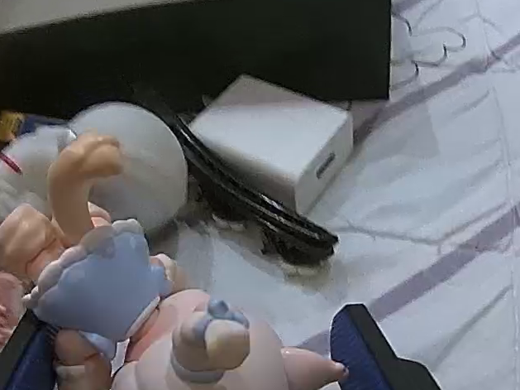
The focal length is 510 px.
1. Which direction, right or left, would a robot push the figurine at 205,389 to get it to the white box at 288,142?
Right
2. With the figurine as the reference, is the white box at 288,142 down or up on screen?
Up
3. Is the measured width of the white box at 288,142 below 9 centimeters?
Yes
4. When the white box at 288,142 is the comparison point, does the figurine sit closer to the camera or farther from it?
Closer
